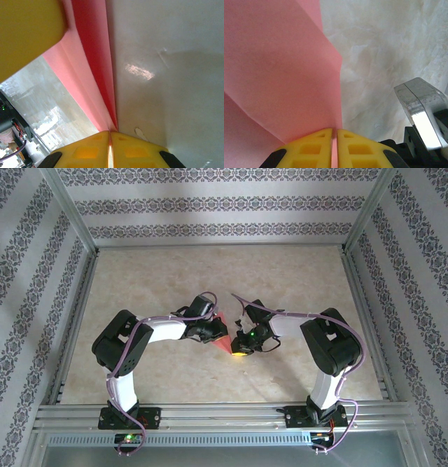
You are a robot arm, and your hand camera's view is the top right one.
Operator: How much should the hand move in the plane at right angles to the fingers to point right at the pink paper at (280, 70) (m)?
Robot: Left: 0.028 metres, up: 0.049 metres
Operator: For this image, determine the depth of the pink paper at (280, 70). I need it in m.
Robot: 0.069 metres
